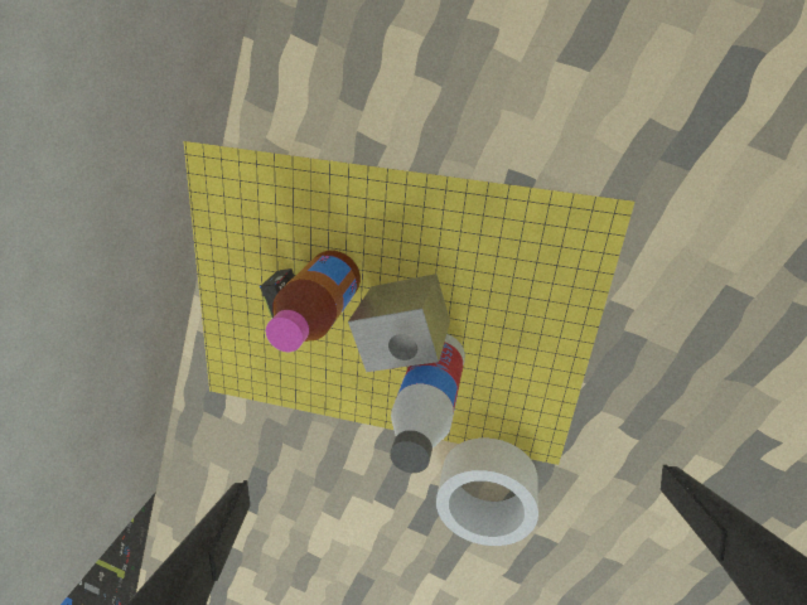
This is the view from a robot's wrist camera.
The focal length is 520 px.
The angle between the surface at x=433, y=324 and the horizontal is 89°.
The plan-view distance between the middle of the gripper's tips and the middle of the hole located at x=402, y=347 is 15.6cm.
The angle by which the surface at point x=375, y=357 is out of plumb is 90°.
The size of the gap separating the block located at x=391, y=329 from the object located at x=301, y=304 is 1.1cm.
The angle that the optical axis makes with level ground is 61°.
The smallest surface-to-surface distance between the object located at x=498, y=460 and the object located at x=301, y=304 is 19.8cm.
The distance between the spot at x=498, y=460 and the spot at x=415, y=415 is 15.9cm.
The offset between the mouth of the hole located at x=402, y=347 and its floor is 1.3cm.
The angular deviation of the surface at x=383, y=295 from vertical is 0°.
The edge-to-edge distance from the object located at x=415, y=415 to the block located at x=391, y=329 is 0.9cm.
